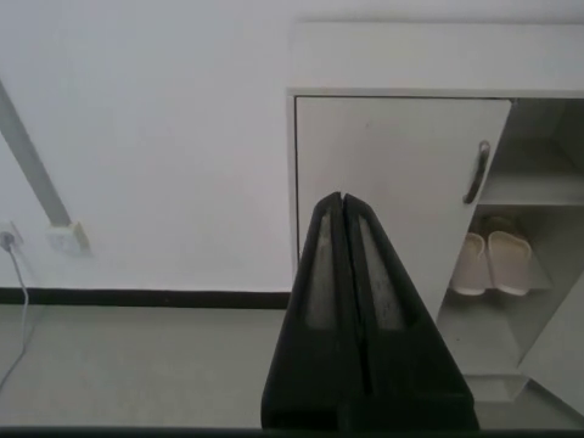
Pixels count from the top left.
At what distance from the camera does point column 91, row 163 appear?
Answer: roughly 85.2 centimetres
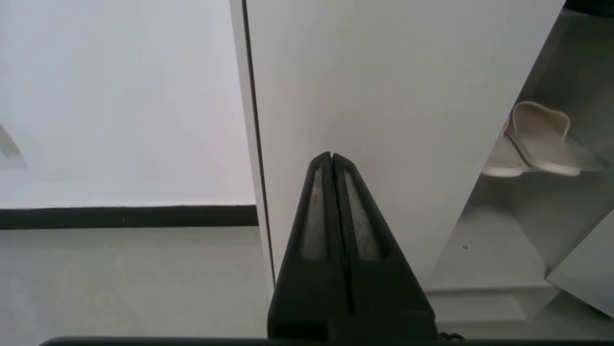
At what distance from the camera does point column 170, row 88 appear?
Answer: roughly 56.3 centimetres
